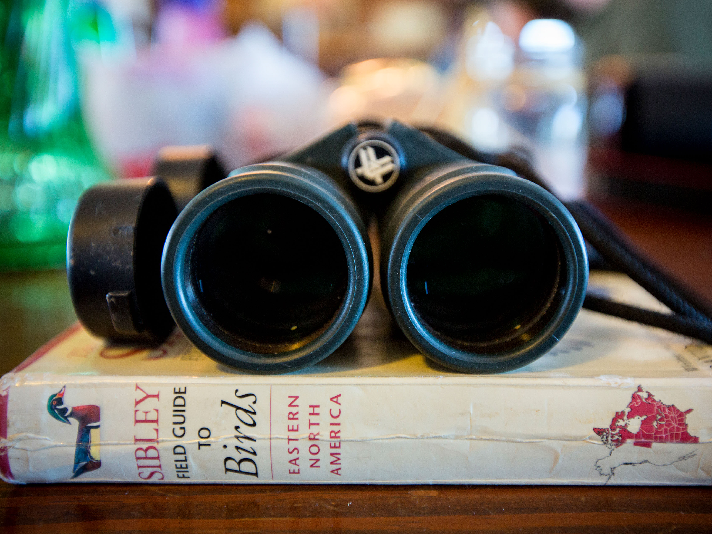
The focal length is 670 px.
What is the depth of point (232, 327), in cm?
16.9
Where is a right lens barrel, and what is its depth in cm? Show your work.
Location: (481, 267)
Opposite edges: (408, 184), (552, 347)
Apparent size = sqrt((552 - 408)^2 + (347 - 184)^2) = 217 px
Real size ≈ 5.5 cm
Distance from the camera = focal length * real size / apparent size = 670 * 5.5 / 217 = 17.0 cm
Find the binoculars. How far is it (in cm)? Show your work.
Location: (320, 256)
Opposite edges: (68, 252), (587, 259)
Apparent size = sqrt((587 - 68)^2 + (259 - 252)^2) = 519 px
Real size ≈ 13.5 cm
Distance from the camera = focal length * real size / apparent size = 670 * 13.5 / 519 = 17.4 cm
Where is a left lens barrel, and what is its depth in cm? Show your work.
Location: (268, 268)
Opposite edges: (196, 345), (342, 190)
Apparent size = sqrt((342 - 196)^2 + (345 - 190)^2) = 213 px
Real size ≈ 5.4 cm
Distance from the camera = focal length * real size / apparent size = 670 * 5.4 / 213 = 17.0 cm
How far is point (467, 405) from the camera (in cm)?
15.8
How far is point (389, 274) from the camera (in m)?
0.16
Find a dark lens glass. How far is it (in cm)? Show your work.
Location: (268, 272)
Opposite edges: (224, 205), (313, 337)
Apparent size = sqrt((313 - 224)^2 + (337 - 205)^2) = 159 px
Real size ≈ 4.2 cm
Distance from the camera = focal length * real size / apparent size = 670 * 4.2 / 159 = 17.7 cm
